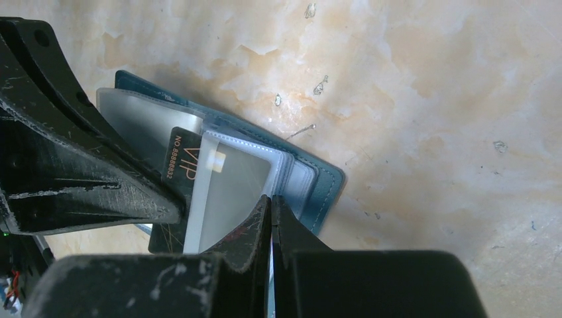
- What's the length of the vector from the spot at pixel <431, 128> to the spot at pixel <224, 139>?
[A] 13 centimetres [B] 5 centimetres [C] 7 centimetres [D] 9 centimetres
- D
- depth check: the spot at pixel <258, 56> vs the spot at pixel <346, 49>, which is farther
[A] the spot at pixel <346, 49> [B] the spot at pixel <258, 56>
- B
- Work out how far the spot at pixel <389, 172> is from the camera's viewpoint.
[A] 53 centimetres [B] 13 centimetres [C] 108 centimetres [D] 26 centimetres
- B
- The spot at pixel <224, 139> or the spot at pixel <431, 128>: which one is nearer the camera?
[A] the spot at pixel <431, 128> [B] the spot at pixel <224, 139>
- A
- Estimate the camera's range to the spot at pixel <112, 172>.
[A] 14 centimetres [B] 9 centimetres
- A
